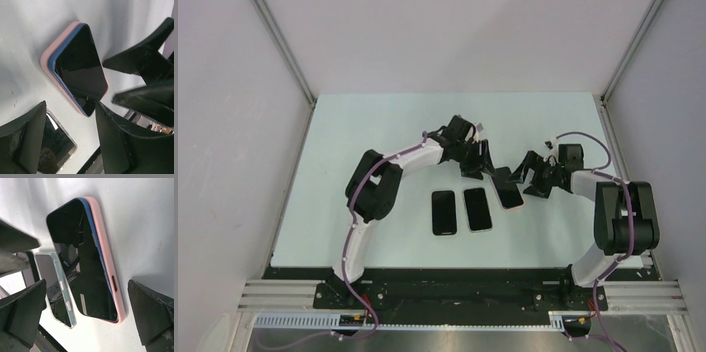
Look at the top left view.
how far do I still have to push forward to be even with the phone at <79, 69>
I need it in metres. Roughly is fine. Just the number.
0.05
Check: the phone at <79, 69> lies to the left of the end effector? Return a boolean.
False
